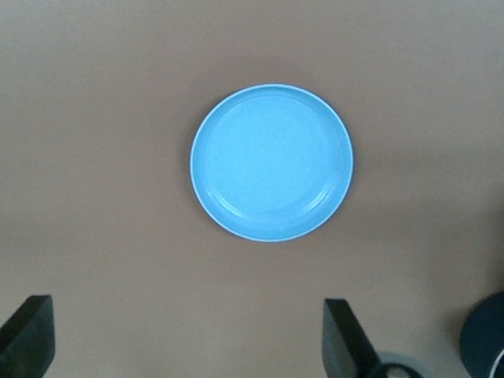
| the blue plate near 271,152 left-right relation to gripper | right |
| axial distance tip to the blue plate near 271,152 | 41.6cm |
